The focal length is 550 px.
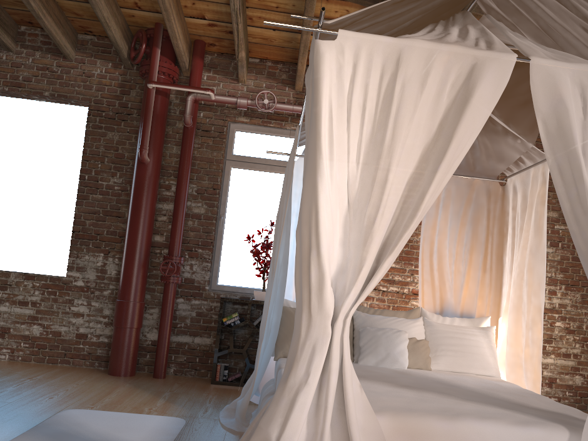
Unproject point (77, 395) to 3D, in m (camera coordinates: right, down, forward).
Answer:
(-1.69, 1.37, 4.32)

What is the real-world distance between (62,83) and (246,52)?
1.93 metres

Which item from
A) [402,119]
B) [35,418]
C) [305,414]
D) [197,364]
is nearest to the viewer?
[305,414]

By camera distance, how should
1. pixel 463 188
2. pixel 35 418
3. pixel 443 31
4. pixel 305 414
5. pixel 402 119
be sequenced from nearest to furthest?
pixel 305 414 < pixel 402 119 < pixel 443 31 < pixel 35 418 < pixel 463 188

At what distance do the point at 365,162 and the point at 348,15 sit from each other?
0.63m

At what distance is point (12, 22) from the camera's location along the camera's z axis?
5784 millimetres

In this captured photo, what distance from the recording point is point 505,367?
4.07 m

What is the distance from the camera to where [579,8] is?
2616 mm

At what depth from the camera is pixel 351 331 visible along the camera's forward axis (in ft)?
13.8

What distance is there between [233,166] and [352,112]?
146 inches

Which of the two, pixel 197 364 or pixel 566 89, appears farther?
pixel 197 364

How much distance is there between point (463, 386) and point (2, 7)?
5.41 metres

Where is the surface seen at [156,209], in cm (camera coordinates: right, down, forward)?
(-141, -11, 576)

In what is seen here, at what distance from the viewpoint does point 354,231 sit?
7.65 feet

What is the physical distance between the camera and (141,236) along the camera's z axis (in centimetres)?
542

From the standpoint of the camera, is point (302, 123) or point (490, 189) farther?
point (490, 189)

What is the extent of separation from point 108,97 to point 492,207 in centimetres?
397

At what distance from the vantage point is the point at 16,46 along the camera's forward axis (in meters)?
5.90

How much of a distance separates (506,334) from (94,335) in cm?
393

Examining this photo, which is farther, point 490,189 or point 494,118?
point 490,189

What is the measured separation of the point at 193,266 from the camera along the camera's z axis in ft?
18.7

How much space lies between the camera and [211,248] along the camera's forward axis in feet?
18.8

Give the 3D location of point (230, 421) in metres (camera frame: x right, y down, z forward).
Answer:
(-0.44, 1.41, 3.80)
